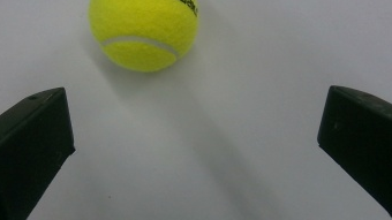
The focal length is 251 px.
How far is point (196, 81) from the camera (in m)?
0.18
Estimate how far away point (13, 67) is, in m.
0.18
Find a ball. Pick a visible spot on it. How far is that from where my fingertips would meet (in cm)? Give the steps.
Where the fingertips would meet: pixel (196, 119), depth ≈ 11.2 cm
Ball: pixel (143, 15), depth ≈ 12.6 cm
Forward = object depth − fingertip depth = 12.6 − 11.2 = 1.4 cm
Right of the fingertips ≈ -2.6 cm
Down from the fingertips ≈ -5.1 cm
Distance = √(forward² + right² + down²) = √(1.4² + (-2.6)² + (-5.1)²) = 5.9 cm
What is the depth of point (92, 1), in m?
0.14
